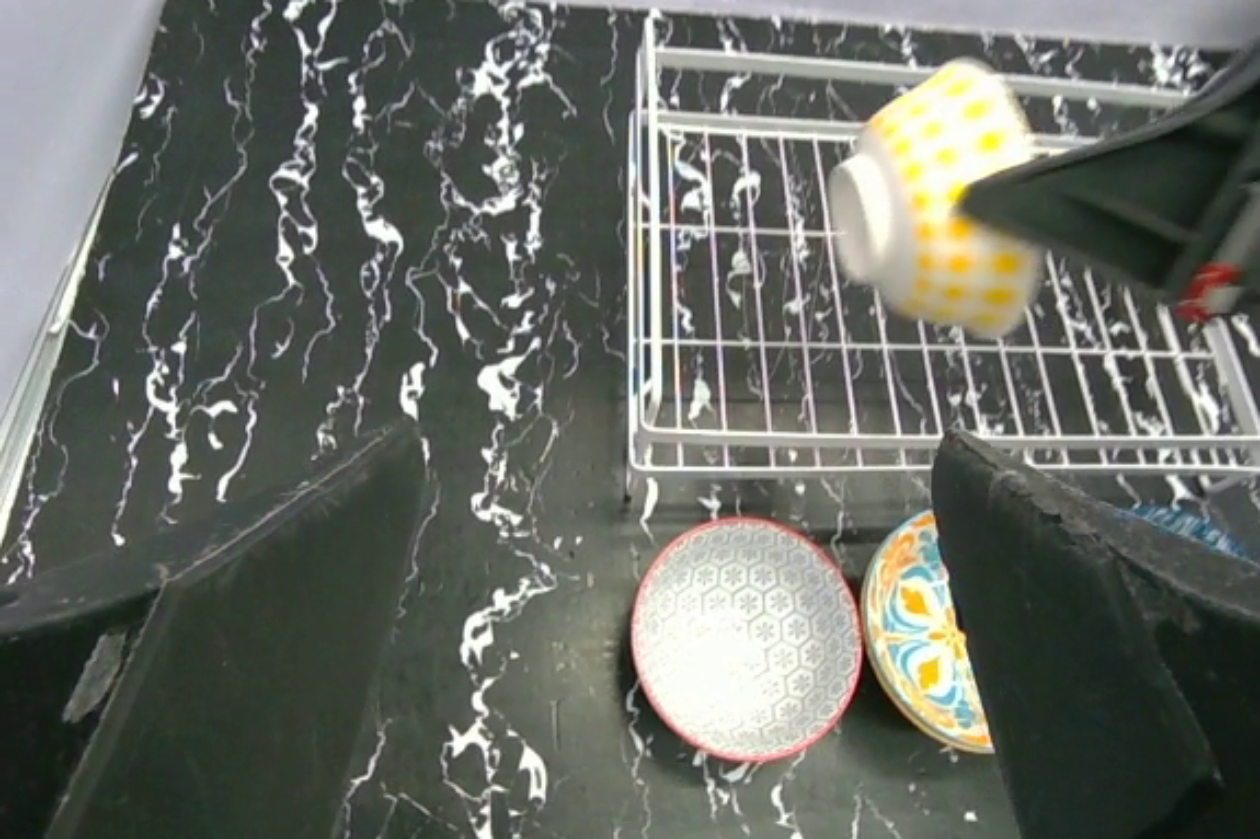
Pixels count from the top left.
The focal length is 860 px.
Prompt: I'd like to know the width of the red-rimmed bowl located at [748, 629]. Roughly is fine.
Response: 12 cm

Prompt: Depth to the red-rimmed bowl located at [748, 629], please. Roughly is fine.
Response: 46 cm

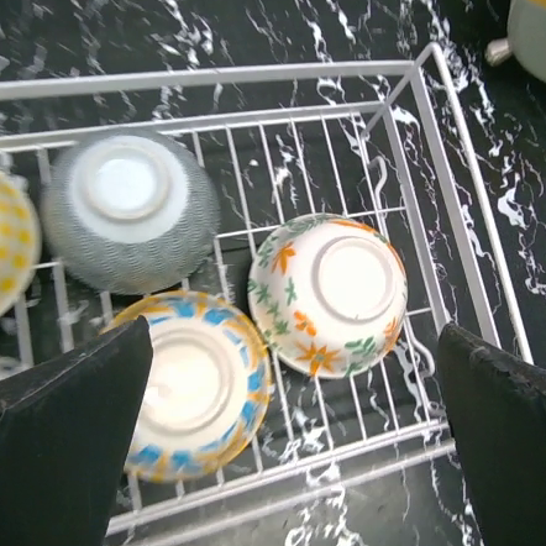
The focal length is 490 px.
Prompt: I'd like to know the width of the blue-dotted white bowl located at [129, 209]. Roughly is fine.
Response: 10 cm

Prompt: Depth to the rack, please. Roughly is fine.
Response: 38 cm

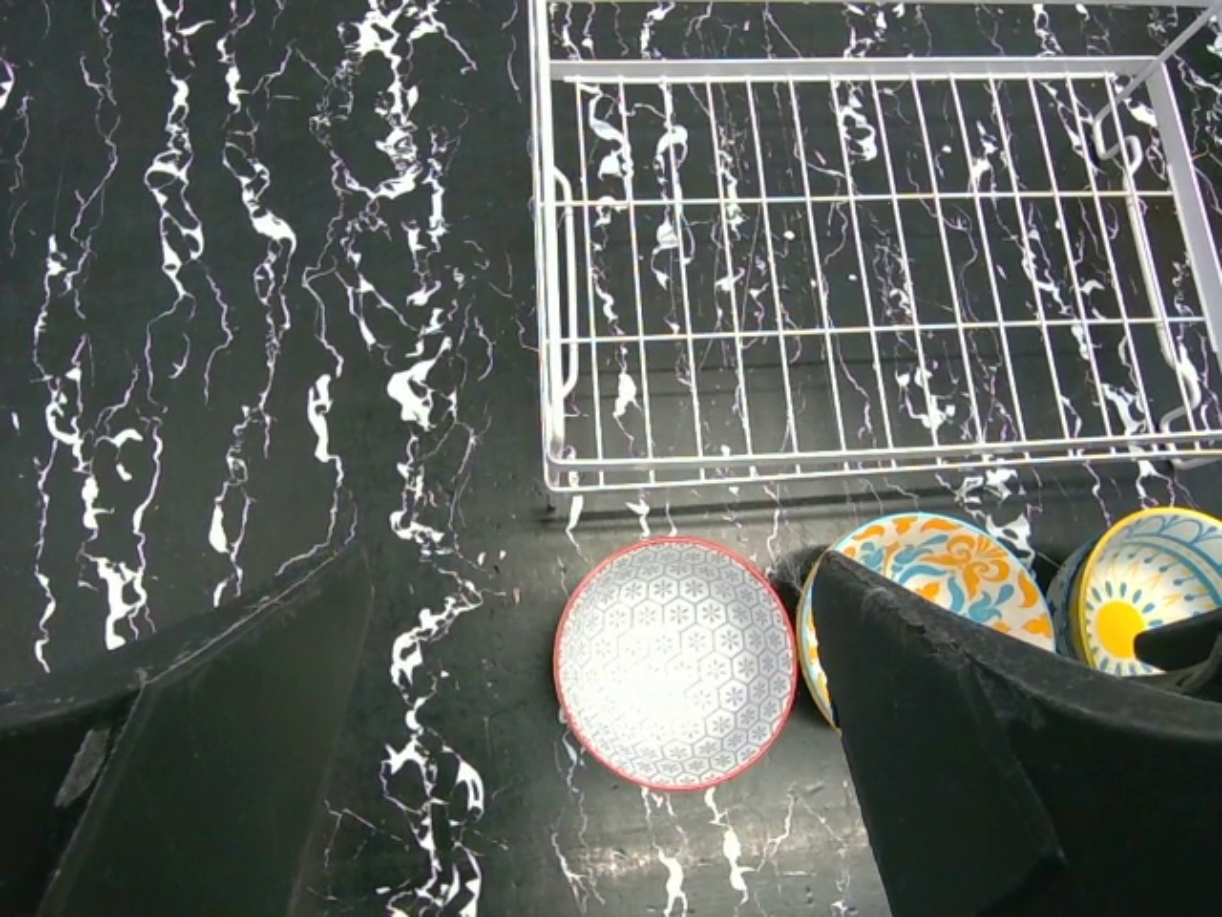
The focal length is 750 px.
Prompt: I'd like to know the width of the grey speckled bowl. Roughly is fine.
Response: 12 cm

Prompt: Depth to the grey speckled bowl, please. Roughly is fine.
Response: 39 cm

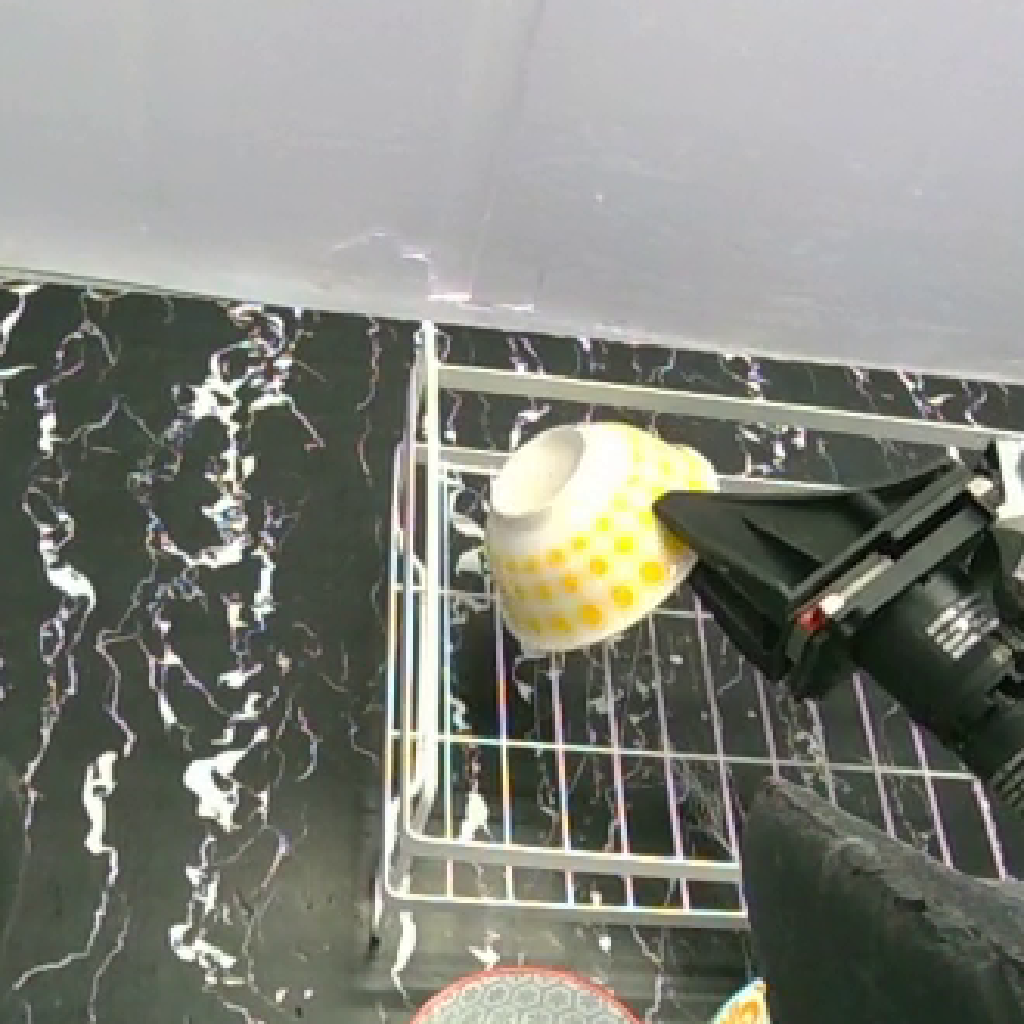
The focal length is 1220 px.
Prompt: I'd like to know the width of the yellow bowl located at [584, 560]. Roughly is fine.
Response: 8 cm

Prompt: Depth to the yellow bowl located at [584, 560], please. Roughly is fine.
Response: 53 cm

